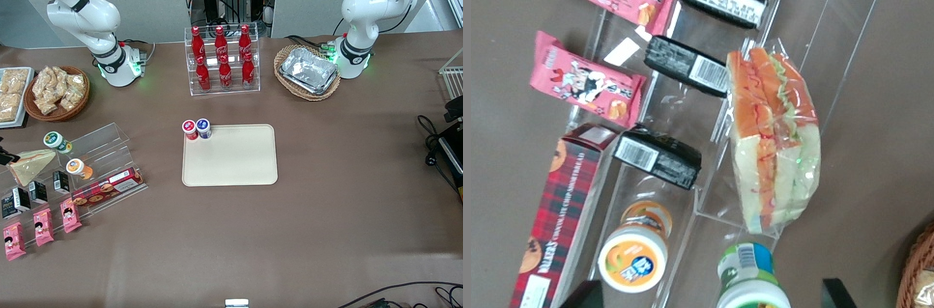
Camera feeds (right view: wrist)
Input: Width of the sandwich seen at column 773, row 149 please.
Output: ~49 mm.
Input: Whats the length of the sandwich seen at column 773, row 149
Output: ~140 mm.
